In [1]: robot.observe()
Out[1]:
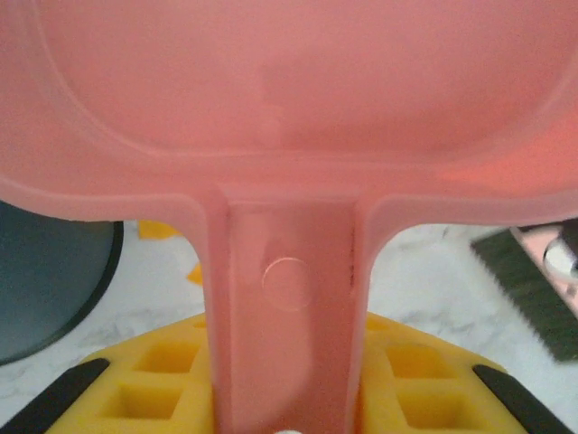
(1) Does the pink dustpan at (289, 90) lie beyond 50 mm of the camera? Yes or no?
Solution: Yes.
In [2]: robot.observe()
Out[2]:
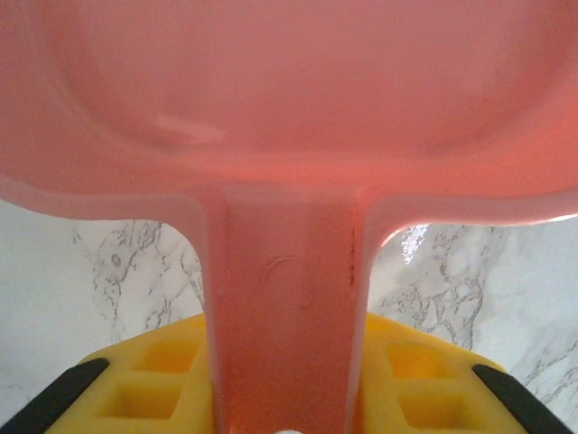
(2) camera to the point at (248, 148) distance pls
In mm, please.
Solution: I'd estimate 82 mm.
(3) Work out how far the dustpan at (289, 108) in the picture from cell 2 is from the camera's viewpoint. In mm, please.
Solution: I'd say 80 mm.
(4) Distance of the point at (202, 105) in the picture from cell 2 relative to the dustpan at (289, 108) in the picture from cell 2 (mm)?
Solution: Roughly 20 mm.
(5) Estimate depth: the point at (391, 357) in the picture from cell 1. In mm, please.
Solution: The depth is 67 mm.
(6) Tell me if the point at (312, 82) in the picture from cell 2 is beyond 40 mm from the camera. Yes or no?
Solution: Yes.
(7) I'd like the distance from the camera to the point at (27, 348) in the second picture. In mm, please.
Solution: It's 164 mm away.
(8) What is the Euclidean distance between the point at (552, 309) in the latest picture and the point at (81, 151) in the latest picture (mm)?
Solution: About 170 mm, straight-line.
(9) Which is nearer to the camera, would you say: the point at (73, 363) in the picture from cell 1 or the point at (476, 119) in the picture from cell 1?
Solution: The point at (476, 119) in the picture from cell 1 is nearer.
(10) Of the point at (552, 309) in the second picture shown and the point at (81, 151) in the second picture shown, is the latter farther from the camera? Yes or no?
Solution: No.
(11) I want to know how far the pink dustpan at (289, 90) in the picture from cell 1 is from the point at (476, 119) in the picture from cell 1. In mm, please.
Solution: My estimate is 42 mm.
